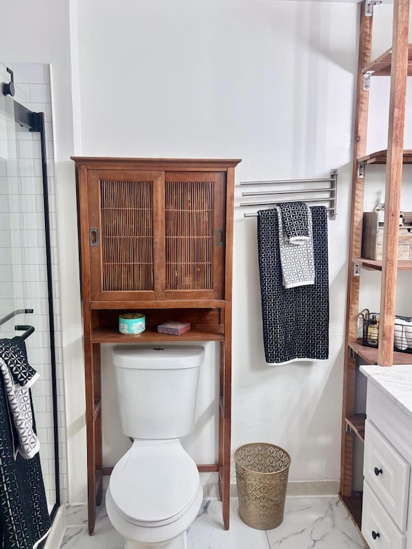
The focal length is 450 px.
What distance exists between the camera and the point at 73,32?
188 centimetres

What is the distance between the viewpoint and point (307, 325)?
210 cm

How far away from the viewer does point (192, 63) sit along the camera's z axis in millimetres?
1981

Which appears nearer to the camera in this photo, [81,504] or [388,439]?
[388,439]

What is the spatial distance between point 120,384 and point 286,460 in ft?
2.89

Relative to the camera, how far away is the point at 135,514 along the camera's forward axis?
5.06 feet

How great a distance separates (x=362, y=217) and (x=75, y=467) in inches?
70.0

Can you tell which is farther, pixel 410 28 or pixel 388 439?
pixel 410 28

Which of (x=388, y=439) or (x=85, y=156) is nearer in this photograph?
(x=388, y=439)

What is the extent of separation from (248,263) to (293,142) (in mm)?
598

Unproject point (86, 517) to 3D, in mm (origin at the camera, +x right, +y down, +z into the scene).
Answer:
(-555, 1133, 2090)

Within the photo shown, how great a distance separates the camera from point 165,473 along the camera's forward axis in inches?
69.1

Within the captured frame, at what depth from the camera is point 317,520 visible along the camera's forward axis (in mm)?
2106

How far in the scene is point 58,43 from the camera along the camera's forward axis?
1.83 m

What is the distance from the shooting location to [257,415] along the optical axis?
2.23 metres

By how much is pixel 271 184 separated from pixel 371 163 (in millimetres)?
468

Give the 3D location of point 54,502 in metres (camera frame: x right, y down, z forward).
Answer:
(-0.68, 1.02, 2.01)

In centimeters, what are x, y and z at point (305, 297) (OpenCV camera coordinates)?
(46, 11, 208)

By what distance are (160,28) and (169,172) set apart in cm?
67

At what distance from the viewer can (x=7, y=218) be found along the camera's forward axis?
5.41ft

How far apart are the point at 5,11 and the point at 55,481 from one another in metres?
2.05
